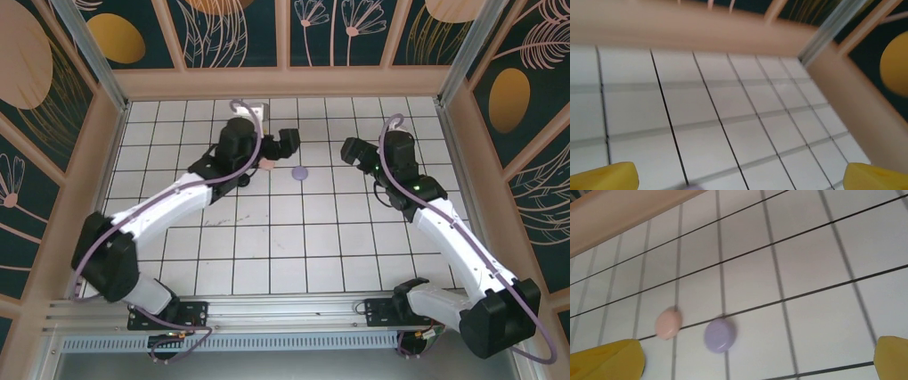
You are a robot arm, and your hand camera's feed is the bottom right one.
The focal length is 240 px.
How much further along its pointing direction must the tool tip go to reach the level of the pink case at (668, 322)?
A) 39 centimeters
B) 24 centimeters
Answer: B
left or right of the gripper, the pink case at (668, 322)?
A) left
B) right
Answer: A
